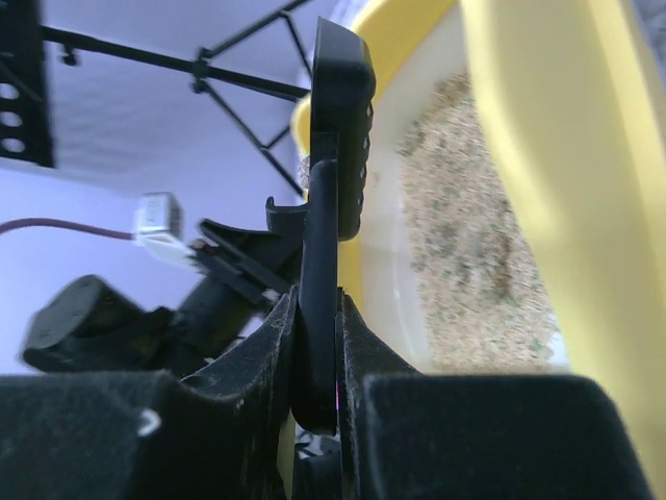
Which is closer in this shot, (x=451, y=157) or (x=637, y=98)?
(x=637, y=98)

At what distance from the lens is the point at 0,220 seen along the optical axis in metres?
0.682

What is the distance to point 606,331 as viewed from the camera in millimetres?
153

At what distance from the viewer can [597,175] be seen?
166mm

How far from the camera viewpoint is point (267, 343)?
0.333ft

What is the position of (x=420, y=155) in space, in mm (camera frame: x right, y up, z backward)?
(84, 96, -406)

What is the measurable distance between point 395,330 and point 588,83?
28.3 cm

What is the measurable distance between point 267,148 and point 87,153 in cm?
35.2

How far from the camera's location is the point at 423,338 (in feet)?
1.322

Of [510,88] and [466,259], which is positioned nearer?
[510,88]

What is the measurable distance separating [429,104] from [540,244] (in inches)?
10.40

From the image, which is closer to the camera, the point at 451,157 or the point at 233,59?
the point at 451,157

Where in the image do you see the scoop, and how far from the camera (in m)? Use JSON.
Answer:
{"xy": [338, 125], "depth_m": 0.176}

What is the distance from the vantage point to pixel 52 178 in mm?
724

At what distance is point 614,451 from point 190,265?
0.356m

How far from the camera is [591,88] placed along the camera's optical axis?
17.8cm

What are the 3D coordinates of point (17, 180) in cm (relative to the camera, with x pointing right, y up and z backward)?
(-55.4, 12.4, -70.1)

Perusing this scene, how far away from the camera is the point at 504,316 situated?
1.064 ft
